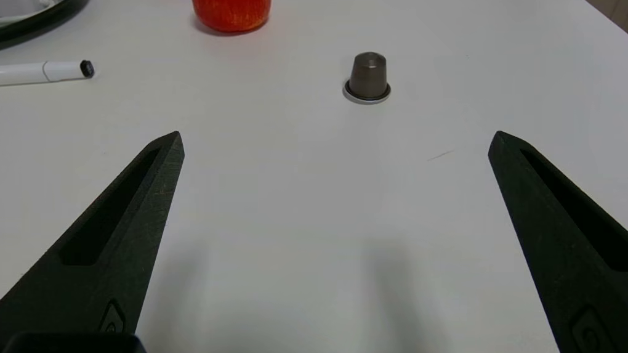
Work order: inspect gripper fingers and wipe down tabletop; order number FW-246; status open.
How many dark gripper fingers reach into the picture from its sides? Two
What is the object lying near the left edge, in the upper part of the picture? A white pen or marker with a dark tip
Do you think the surface at x=415, y=31 or the small metal capsule seen at x=368, y=78 is closer to the camera? small metal capsule seen at x=368, y=78
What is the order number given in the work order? The order number is FW-246.
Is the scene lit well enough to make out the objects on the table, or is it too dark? Lit well enough
